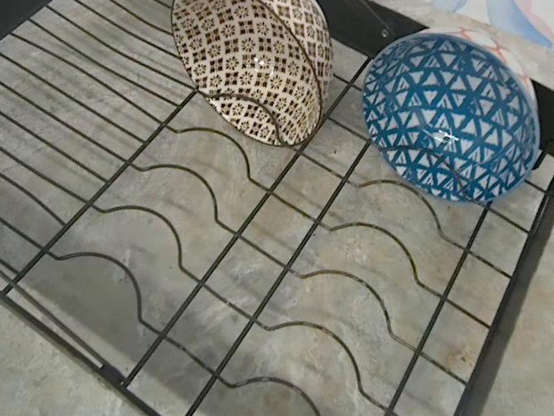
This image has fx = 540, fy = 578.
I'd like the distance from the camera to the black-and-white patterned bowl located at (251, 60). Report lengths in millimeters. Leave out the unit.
396
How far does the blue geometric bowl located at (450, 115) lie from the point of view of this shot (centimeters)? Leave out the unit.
31.8
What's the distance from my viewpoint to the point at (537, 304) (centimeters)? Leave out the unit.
33.6
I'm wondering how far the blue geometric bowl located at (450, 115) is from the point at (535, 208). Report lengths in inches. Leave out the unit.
3.6
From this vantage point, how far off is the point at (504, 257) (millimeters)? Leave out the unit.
333
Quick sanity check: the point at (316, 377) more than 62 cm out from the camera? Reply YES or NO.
NO.
